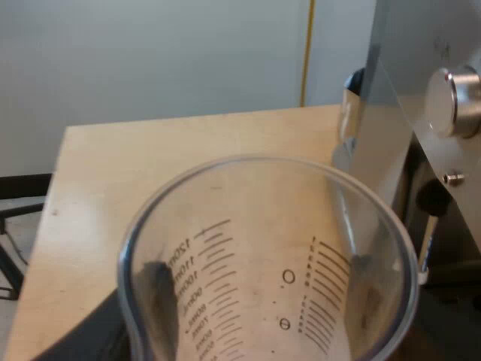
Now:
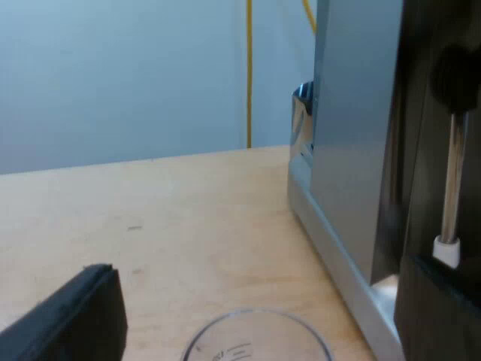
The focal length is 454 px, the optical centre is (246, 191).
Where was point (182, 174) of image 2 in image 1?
[247, 132]
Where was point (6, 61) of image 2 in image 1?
out of view
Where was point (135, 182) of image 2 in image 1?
[211, 138]
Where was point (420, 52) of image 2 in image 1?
[415, 172]
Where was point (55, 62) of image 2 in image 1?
out of view
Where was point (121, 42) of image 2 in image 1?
out of view
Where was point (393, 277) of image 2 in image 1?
hidden
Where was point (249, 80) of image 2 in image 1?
out of view
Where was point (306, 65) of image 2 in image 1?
out of view
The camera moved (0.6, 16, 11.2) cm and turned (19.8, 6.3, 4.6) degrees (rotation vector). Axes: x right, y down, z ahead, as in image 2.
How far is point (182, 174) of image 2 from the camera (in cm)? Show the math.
Same point in image 1: (247, 132)
Lens distortion: small
Corrected for the turn = (247, 132) rotated by (-19.8, -6.3, -4.6) degrees = (198, 293)
Shift in y = 293 - 174 = 119 px
Pixels from centre = 293 - 191 = 102 px
Depth = (focal length * move down - pixels from centre * move ahead) / shift = (454 * 16 - 102 * 11.2) / 119 = (7264 - 1142.4) / 119 = 6121.6 / 119 = 51.4 cm
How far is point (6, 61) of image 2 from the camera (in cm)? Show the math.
Same point in image 1: out of view, so can't triangulate
Estimated depth ~ 89.8 cm
